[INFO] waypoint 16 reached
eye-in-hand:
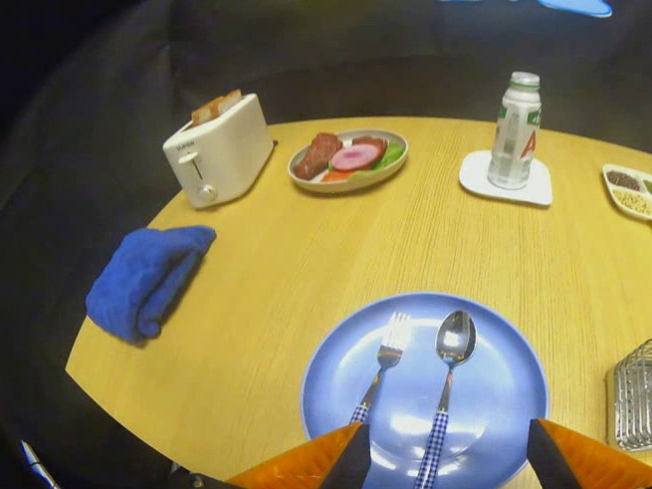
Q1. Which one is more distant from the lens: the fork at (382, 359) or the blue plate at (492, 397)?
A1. the fork

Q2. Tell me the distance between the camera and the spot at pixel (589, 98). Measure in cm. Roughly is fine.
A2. 44 cm

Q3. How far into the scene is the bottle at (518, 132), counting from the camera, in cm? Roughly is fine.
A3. 35 cm

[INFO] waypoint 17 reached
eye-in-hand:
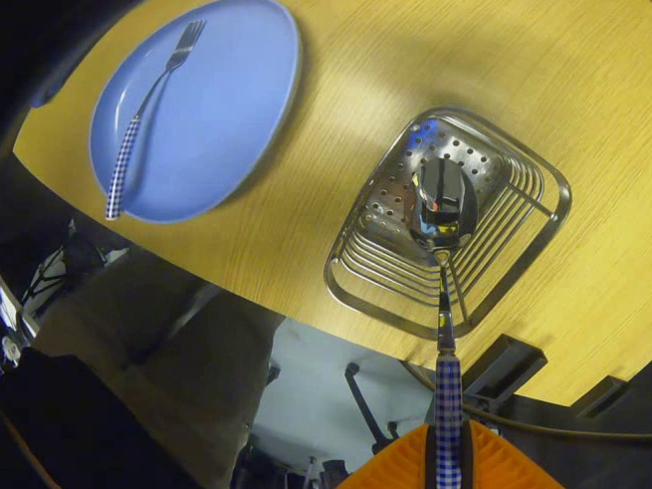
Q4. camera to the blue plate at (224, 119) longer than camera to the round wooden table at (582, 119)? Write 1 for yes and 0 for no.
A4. 1

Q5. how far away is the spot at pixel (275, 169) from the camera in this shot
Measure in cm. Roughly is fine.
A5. 24 cm

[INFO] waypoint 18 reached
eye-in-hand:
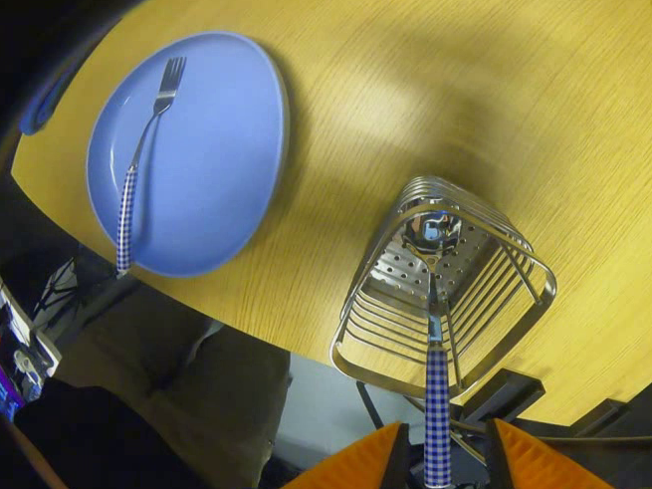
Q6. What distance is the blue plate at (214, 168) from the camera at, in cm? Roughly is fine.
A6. 23 cm

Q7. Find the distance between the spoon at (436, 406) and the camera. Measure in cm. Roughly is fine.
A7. 13 cm

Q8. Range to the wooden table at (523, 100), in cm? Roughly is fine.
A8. 16 cm

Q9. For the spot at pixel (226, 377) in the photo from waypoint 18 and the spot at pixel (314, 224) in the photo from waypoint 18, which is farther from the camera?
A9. the spot at pixel (226, 377) in the photo from waypoint 18

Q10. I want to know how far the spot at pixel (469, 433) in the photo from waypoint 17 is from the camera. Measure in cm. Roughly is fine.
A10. 10 cm

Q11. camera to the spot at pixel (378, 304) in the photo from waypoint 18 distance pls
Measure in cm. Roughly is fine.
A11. 25 cm

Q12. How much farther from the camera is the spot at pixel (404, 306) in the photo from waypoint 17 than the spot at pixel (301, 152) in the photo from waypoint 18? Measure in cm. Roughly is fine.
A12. 4 cm

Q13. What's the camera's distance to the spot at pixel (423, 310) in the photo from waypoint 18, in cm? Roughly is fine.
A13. 23 cm

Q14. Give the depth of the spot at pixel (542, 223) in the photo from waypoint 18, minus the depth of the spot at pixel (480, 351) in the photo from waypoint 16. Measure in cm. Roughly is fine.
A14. -5 cm

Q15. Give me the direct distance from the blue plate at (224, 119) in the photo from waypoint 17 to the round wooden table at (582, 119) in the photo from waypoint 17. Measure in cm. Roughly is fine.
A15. 25 cm

